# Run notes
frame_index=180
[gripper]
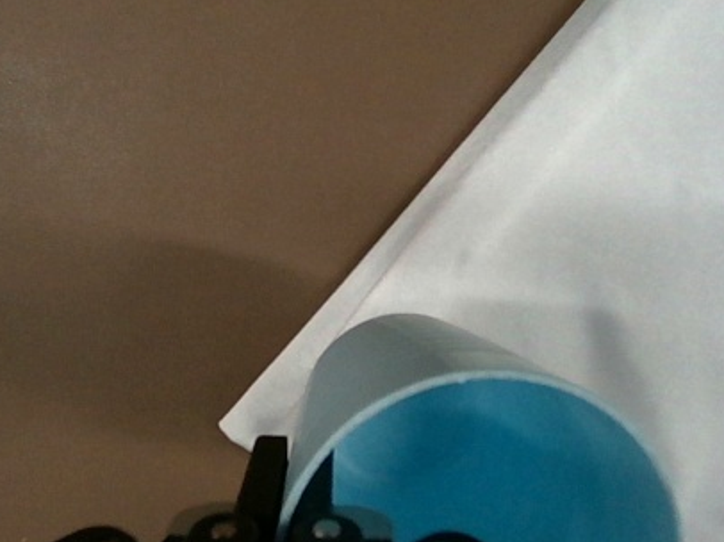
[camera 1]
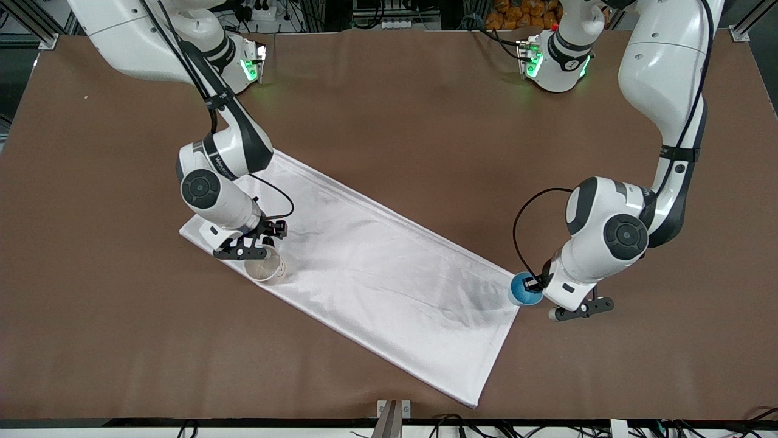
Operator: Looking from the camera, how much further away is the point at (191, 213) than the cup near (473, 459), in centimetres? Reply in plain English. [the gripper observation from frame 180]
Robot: The point at (191, 213) sits 5.2 cm further back.
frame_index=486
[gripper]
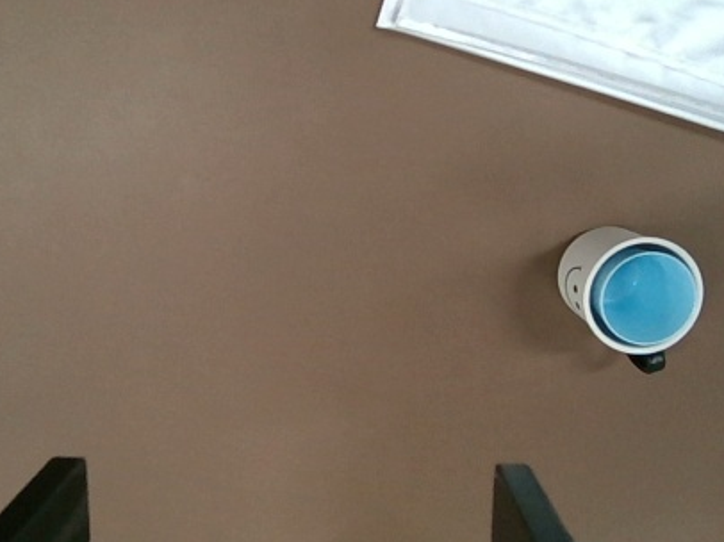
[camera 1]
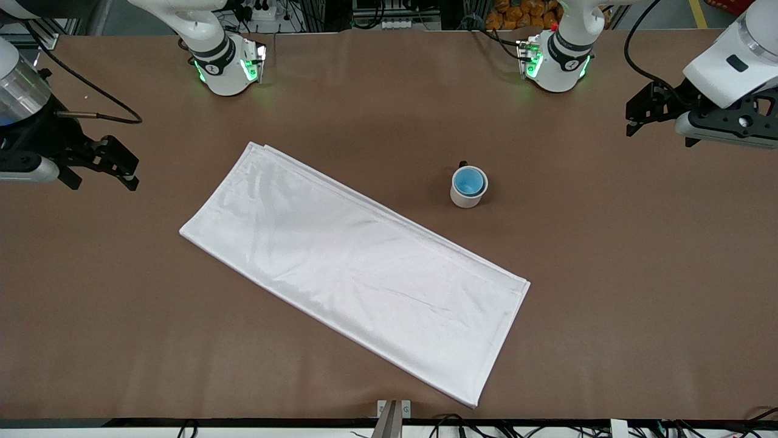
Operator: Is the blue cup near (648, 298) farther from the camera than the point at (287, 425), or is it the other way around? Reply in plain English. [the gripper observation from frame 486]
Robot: The point at (287, 425) sits farther back.
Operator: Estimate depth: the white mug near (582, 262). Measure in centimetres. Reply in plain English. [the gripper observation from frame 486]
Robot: Maybe 58.3 cm.
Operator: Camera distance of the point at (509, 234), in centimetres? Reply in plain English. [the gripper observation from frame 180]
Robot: It's roughly 26.4 cm from the lens.
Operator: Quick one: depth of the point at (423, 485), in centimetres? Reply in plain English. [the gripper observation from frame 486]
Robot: Somewhere near 68.0 cm.
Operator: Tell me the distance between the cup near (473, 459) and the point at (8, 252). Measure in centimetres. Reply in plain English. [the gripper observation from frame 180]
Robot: It comes to 18.1 cm.
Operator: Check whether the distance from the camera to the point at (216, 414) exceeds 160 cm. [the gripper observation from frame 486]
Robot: No
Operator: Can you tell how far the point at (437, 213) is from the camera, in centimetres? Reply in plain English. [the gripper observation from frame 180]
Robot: Around 26.1 cm.
